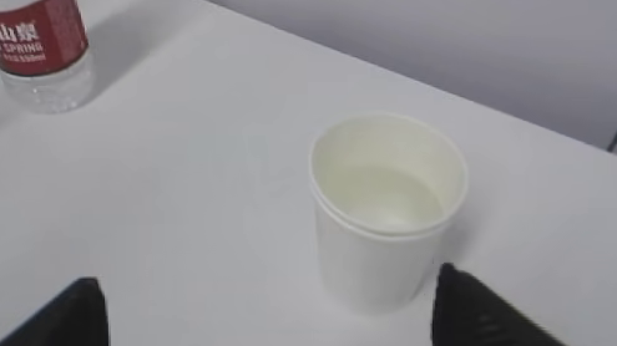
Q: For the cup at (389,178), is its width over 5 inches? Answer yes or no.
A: No
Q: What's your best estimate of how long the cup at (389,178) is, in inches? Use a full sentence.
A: Physically, the cup at (389,178) is about 4.0 inches in length.
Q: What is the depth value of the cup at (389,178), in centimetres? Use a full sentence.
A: The cup at (389,178) lies at roughly 32.5 centimetres from the camera.
